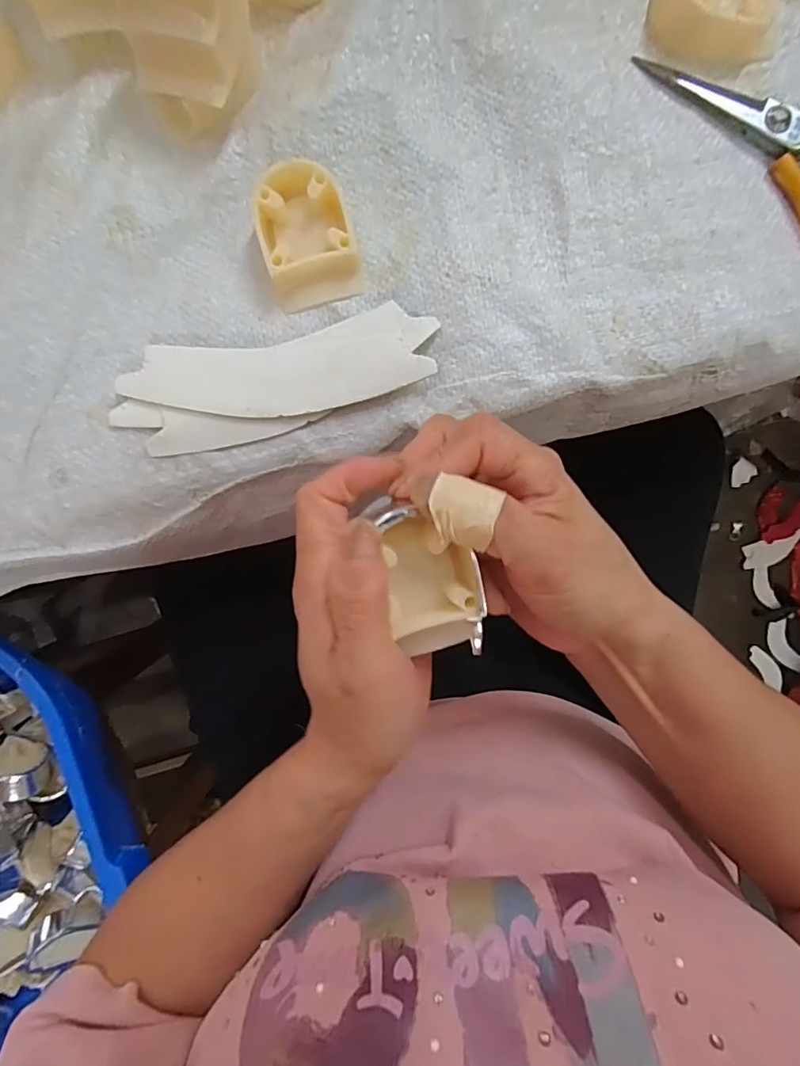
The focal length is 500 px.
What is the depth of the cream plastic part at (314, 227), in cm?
24.8
